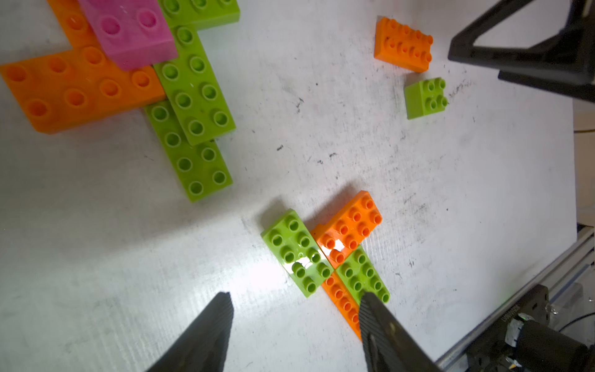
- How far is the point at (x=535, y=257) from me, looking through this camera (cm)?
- 33.7 centimetres
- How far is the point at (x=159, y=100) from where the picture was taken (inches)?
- 5.1 inches
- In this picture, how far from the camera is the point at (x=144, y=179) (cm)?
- 13.9 centimetres
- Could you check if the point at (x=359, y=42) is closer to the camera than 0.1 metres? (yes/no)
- no
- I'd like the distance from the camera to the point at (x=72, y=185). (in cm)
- 12.6 centimetres
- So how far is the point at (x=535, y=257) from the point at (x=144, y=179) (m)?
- 0.542 metres
